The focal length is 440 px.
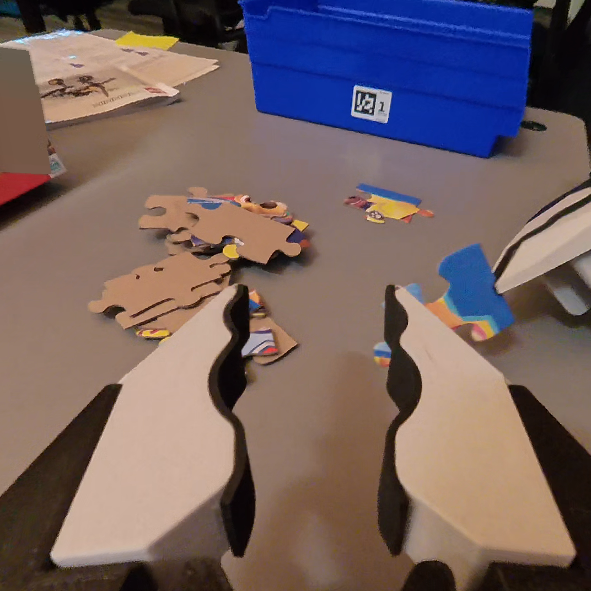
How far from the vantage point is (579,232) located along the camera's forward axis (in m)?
0.20

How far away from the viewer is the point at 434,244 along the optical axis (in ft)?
1.10

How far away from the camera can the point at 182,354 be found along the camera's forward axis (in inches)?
4.07

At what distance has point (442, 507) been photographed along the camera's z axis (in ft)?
0.21

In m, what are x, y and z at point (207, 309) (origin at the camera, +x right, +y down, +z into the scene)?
(-0.023, 0.004, 0.122)

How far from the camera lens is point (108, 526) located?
0.07 m

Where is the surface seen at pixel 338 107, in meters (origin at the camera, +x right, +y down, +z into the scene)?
(0.049, -0.199, 0.497)

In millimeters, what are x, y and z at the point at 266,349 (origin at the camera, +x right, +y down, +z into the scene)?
(-15, 30, 237)

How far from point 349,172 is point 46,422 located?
32.4 cm

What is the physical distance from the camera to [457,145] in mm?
471

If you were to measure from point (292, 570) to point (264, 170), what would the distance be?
340 millimetres

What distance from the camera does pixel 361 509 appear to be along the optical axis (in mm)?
177

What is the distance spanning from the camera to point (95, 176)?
0.40 m

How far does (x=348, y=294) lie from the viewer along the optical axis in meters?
0.29
